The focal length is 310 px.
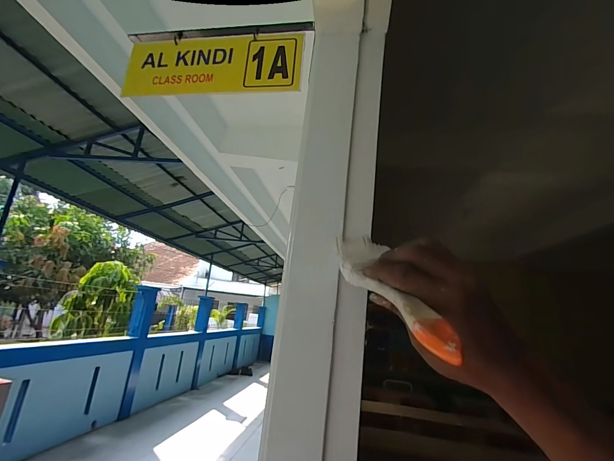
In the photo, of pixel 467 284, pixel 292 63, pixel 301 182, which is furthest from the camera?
pixel 292 63

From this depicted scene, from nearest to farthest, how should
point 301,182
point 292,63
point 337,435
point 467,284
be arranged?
point 467,284 < point 337,435 < point 301,182 < point 292,63

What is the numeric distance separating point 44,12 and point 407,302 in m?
2.246

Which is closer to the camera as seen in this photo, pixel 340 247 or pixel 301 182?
pixel 340 247

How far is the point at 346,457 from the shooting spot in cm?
32.3

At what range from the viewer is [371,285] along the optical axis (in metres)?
0.294

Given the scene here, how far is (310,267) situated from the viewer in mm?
376

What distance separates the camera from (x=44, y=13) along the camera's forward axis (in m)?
1.578

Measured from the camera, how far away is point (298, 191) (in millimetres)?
402

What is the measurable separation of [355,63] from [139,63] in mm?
369

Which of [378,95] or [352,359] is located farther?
[378,95]

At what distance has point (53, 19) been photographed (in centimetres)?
161.7

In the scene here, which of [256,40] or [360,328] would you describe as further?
[256,40]

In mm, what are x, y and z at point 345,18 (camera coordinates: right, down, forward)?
(57, -308, 458)

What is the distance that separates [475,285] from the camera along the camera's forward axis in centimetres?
25.4

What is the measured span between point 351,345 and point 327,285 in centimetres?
7.1

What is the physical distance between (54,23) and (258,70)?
1859mm

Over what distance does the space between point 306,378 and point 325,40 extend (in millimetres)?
466

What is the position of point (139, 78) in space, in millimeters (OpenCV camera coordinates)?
(-278, -253, 524)

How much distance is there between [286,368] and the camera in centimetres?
34.8

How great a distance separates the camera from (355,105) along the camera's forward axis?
1.433ft

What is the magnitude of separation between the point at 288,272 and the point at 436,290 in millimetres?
182

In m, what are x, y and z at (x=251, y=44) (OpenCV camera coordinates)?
(-0.091, -0.307, 0.521)
